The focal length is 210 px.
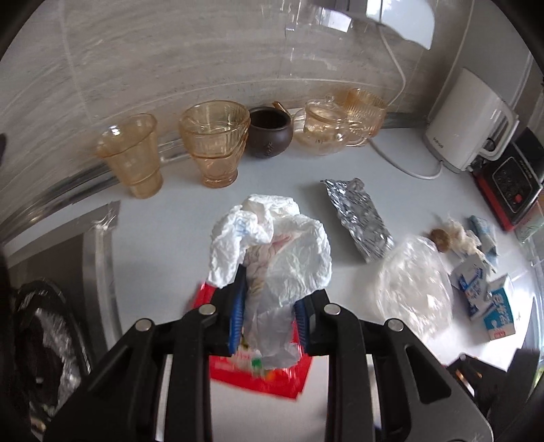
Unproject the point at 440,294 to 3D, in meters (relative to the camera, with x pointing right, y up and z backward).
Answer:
(0.192, -0.082, -0.164)

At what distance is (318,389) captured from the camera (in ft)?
0.472

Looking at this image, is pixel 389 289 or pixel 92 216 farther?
pixel 92 216

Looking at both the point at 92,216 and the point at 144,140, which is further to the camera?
the point at 92,216

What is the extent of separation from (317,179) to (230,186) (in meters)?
0.117

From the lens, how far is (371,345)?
0.200ft

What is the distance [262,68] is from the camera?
0.223 m

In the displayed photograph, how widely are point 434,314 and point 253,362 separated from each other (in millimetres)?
194

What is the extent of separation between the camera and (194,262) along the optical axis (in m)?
0.202

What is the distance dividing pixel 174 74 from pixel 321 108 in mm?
201

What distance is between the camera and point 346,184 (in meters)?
0.273

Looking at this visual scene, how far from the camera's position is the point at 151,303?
17.3 centimetres

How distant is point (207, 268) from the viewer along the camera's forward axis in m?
0.203

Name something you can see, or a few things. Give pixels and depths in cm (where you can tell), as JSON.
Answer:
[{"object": "crumpled white plastic bag", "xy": [272, 245], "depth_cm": 9.3}, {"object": "dark brown clay pot", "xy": [270, 133], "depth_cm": 24.4}, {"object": "white electric kettle", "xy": [466, 126]}, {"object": "foil-lined black stove burner", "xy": [41, 340]}, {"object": "clear glass teapot", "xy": [323, 126]}, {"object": "crinkled silver foil pouch", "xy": [359, 216], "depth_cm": 24.4}]

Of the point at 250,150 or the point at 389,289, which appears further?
the point at 250,150

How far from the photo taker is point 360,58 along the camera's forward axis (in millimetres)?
242

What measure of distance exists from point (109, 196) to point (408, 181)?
474 mm

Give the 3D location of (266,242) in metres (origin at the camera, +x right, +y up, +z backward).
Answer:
(-0.001, -0.009, -0.091)
